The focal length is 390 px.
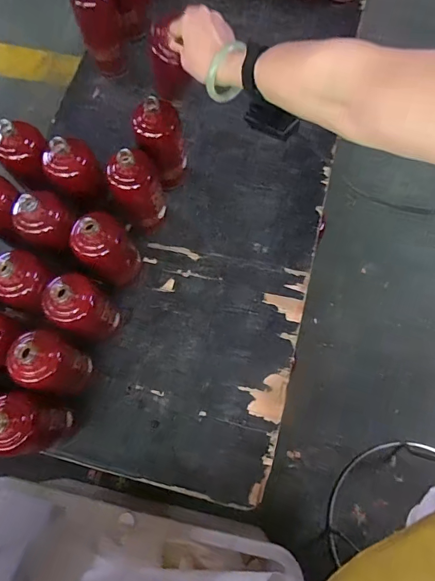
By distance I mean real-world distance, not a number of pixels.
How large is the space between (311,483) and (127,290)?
619 millimetres

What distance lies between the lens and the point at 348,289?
1.065 m

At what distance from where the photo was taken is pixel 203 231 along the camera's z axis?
74.8 centimetres

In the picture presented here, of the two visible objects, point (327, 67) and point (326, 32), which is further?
point (326, 32)

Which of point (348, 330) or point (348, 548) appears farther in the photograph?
point (348, 330)

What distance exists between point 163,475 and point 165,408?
10.5cm

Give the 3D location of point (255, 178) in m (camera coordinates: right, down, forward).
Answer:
(0.077, -0.226, 0.786)

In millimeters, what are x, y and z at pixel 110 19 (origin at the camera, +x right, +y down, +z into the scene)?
(-216, -546, 788)

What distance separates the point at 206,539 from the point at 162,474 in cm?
13.2

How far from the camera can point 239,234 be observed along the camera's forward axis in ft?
2.443

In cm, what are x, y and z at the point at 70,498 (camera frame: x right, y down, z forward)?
(-25.2, 35.7, 66.1)

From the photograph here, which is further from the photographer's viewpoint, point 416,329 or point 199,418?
point 416,329

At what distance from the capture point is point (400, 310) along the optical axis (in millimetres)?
1059

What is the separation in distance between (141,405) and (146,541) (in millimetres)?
285

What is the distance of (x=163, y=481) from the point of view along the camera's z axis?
2.034 feet

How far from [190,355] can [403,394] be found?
2.013ft

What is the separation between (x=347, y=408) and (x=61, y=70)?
4.543 feet

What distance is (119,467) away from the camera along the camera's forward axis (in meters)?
0.620

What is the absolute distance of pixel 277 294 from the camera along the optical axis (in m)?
0.713

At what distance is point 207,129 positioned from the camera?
0.819 meters

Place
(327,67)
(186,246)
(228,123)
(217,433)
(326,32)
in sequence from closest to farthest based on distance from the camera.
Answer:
1. (327,67)
2. (217,433)
3. (186,246)
4. (228,123)
5. (326,32)

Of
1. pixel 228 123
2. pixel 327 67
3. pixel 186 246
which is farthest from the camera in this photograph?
pixel 228 123

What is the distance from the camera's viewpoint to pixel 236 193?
0.769 metres
